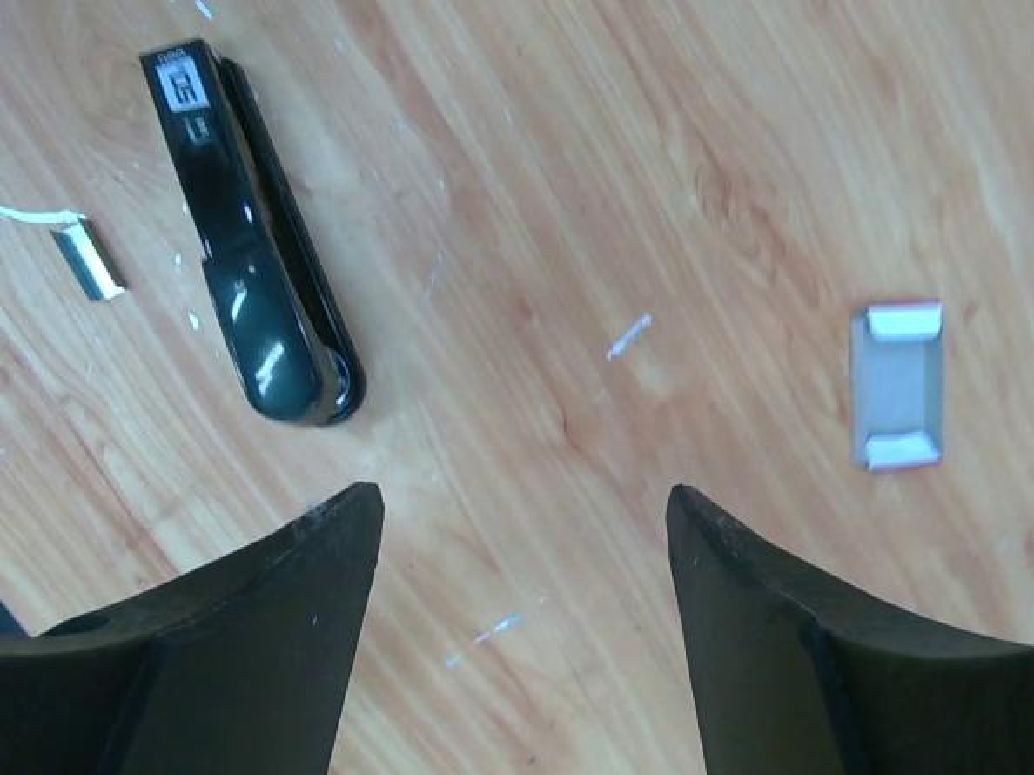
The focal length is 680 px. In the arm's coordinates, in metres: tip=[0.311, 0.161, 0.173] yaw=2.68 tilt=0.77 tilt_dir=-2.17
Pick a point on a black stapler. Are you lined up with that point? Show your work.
Black stapler: at (288, 340)
Where the gripper would land, going straight down: (490, 421)
Offset right in the image ≈ -0.072 m
Offset up in the image ≈ 0.035 m
Image right, in the arm's axes = (cos(yaw), sin(yaw)) = (cos(2.68), sin(2.68)) = (-0.895, 0.445)
Image up, in the arm's axes = (-sin(yaw), cos(yaw)) = (-0.445, -0.895)
Move = offset right × image right + offset up × image up = -0.072 × (-0.895, 0.445) + 0.035 × (-0.445, -0.895) = (0.049, -0.063) m
Target = tip + move = (0.311, 0.161) + (0.049, -0.063) = (0.360, 0.098) m
Distance to move = √(0.049² + (-0.063)²) = 0.080 m
Lined up (within 0.02 m)? 0.080 ≥ 0.02, so no
